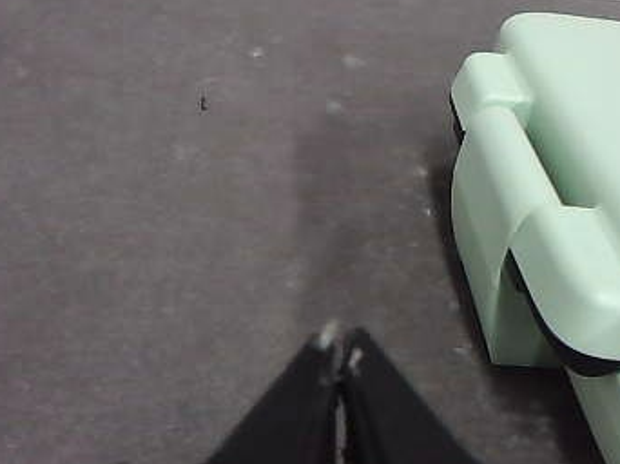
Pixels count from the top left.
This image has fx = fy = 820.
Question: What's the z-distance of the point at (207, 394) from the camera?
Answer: 29 cm

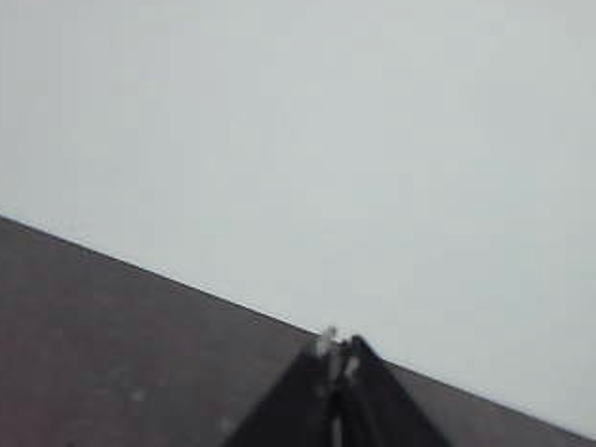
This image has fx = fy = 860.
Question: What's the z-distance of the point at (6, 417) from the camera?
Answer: 52 cm

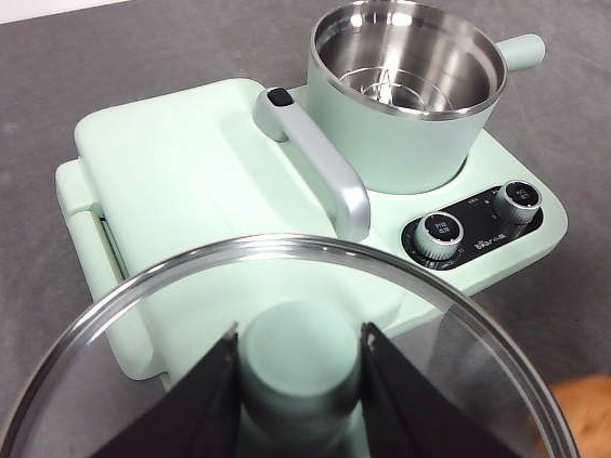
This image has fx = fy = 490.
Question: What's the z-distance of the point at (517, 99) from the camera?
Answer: 61 cm

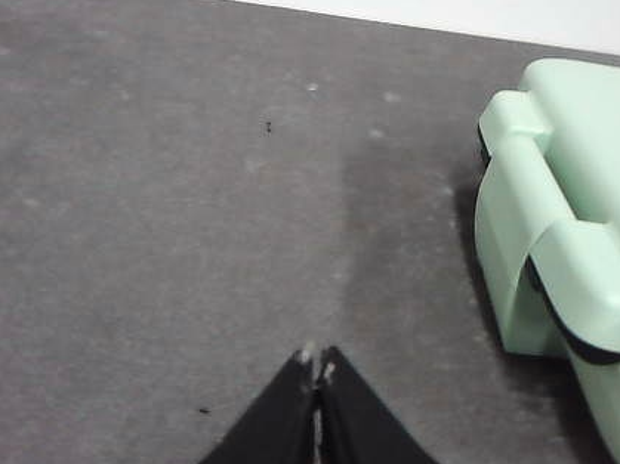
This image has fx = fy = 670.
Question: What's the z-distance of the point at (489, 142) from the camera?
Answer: 34 cm

